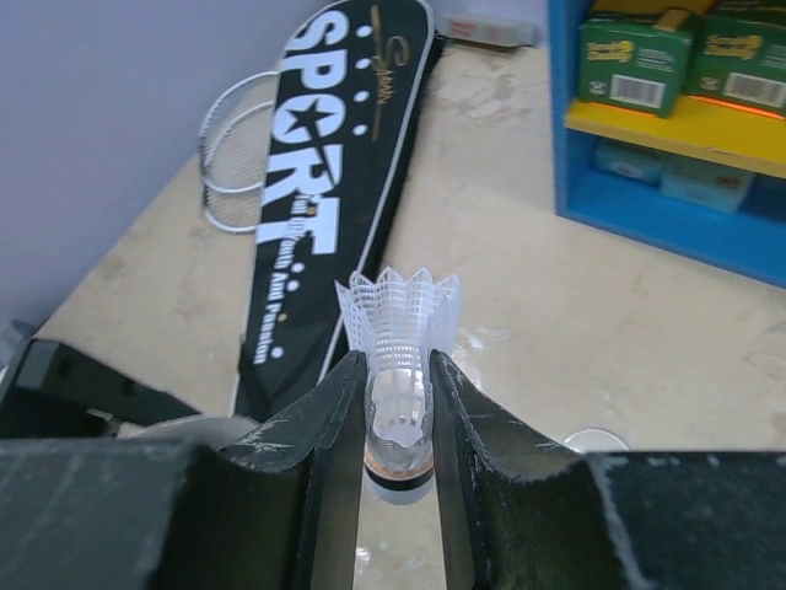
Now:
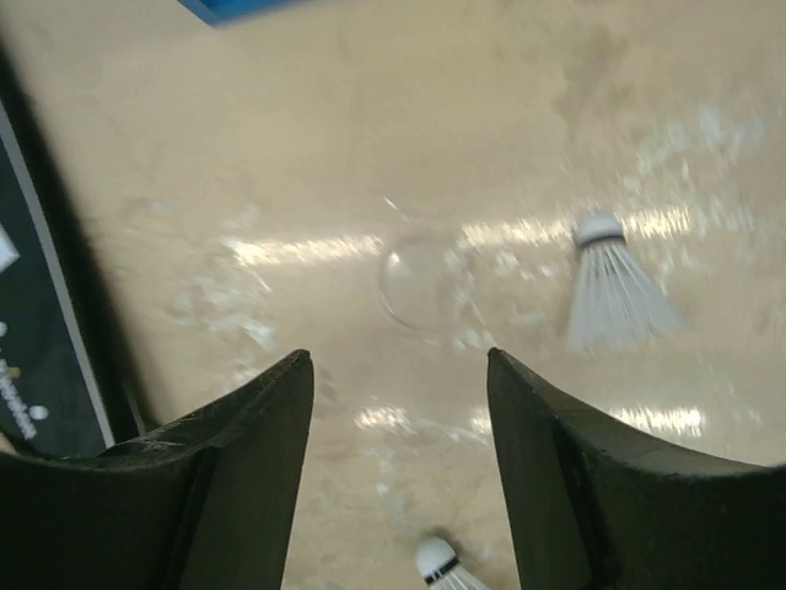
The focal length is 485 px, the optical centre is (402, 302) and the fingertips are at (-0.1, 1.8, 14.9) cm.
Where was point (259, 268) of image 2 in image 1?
[483, 370]
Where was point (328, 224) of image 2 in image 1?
[552, 378]
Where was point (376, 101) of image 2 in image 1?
[639, 327]
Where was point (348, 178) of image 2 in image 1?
[586, 360]
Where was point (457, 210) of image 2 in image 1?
[654, 434]
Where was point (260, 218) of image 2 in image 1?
[506, 341]
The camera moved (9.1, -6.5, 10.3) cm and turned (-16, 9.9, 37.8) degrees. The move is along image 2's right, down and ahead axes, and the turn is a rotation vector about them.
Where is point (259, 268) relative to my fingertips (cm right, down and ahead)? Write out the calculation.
Same point in image 1: (483, 370)
Lens distortion: small
With the camera's turn undone = (483, 370) rotated by (16, -9.9, -37.8) degrees = (385, 206)
Disparity in x = 385 - 259 = 126 px
Pixels from centre = 385 - 402 = -17 px
Depth = (focal length * move right - pixels from centre * move ahead) / disparity = (485 * 9.1 - (-17) * 10.3) / 126 = (4413.5 - (-175.1)) / 126 = 4588.6 / 126 = 36.4 cm
Right of the camera = (x - centre x) * depth / focal length = (259 - 402) * 36.4 / 485 = -10.7 cm
Down from the camera = (y - centre y) * depth / focal length = (268 - 302) * 36.4 / 485 = -2.6 cm
Offset = (right, down, depth) - fingertips = (-10.7, -2.6, 36.4) - (-0.1, 1.8, 14.9) = (-10.6, -4.4, 21.5) cm
Is that point where the fingertips would close? no
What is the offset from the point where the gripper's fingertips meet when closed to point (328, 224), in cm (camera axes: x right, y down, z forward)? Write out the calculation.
Same point in image 1: (552, 378)
Lens distortion: small
With the camera's turn undone = (552, 378) rotated by (16, -9.9, -37.8) degrees = (443, 171)
Disparity in x = 443 - 328 = 115 px
Pixels from centre = 443 - 402 = 41 px
Depth = (focal length * move right - pixels from centre * move ahead) / disparity = (485 * 9.1 - 41 * 10.3) / 115 = (4413.5 - 422.3) / 115 = 3991.2 / 115 = 34.7 cm
Right of the camera = (x - centre x) * depth / focal length = (328 - 402) * 34.7 / 485 = -5.3 cm
Down from the camera = (y - centre y) * depth / focal length = (224 - 302) * 34.7 / 485 = -5.6 cm
Offset = (right, down, depth) - fingertips = (-5.3, -5.6, 34.7) - (-0.1, 1.8, 14.9) = (-5.2, -7.4, 19.8) cm
Is that point where the fingertips would close? no
